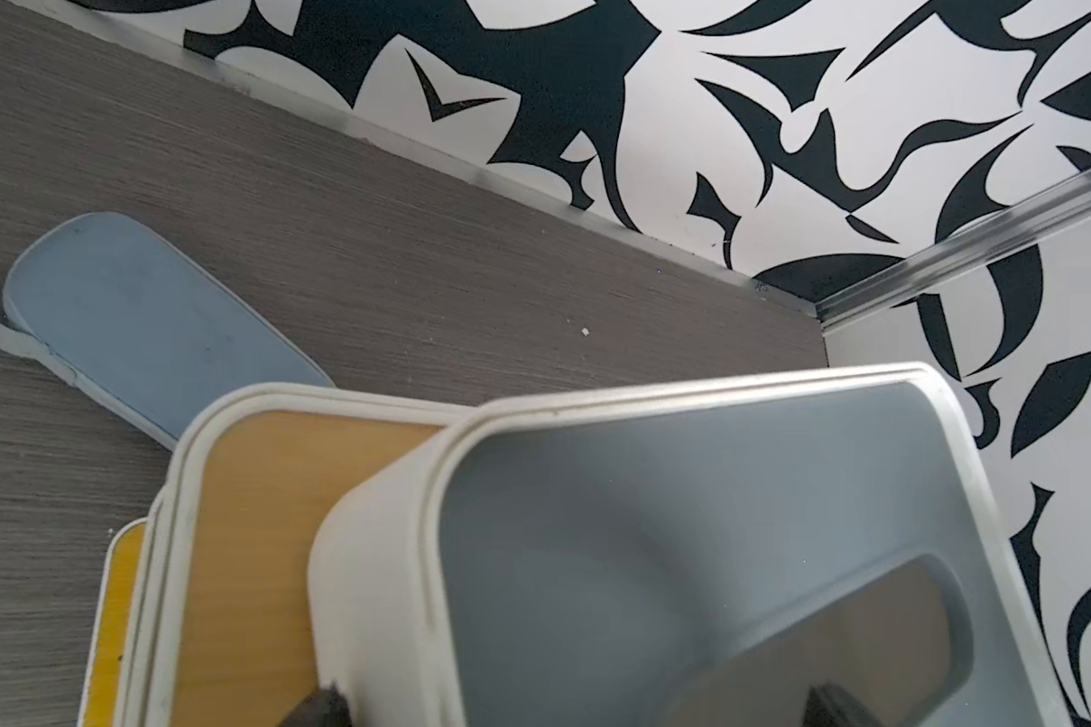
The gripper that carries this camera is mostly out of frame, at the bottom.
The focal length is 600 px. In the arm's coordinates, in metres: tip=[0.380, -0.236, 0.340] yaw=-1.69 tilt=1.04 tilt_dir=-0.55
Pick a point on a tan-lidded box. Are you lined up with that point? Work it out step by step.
Tan-lidded box: at (247, 538)
Spot straight below the gripper: (229, 697)
Gap right in the image ≈ -0.044 m (measured in the arm's xy plane; from this camera angle, the point appears right of the landing spot)
Gap up in the image ≈ 0.031 m
Image right, in the arm's axes = (cos(yaw), sin(yaw)) = (cos(-1.69), sin(-1.69)) = (-0.119, -0.993)
Image up, in the arm's axes = (-sin(yaw), cos(yaw)) = (0.993, -0.119)
Move = gap right * image right + gap up * image up = -0.044 * (-0.119, -0.993) + 0.031 * (0.993, -0.119) = (0.036, 0.040) m
Goal = tip + move = (0.380, -0.236) + (0.036, 0.040) = (0.416, -0.196) m
Length of the move = sqrt(0.036^2 + 0.040^2) = 0.054 m
Lined up (within 0.02 m)? 0.054 >= 0.02, so no
